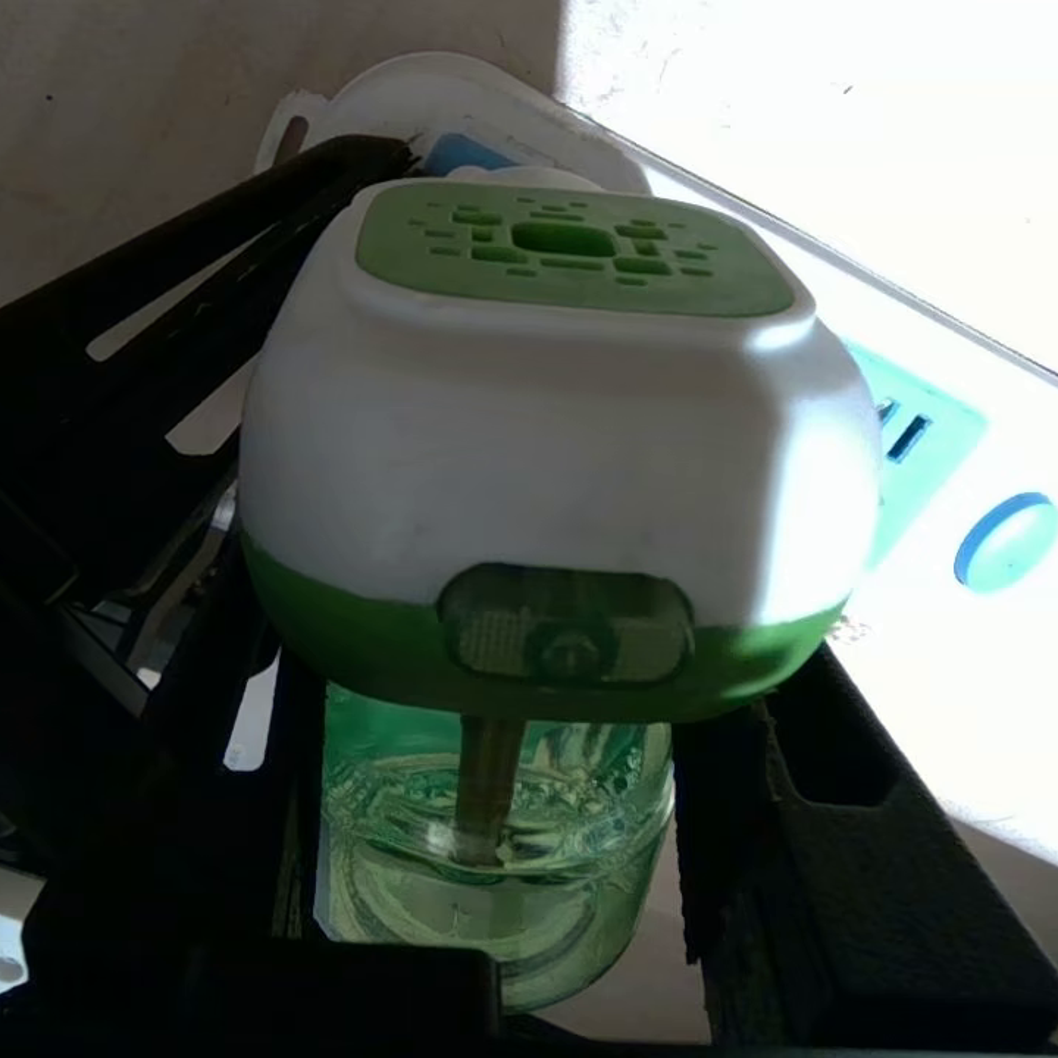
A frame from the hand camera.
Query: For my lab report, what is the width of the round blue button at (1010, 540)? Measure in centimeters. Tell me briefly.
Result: The estimated width of the round blue button at (1010, 540) is 2.1 centimeters.
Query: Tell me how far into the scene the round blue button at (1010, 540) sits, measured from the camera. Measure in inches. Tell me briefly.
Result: The round blue button at (1010, 540) sits 6.6 inches from the camera.
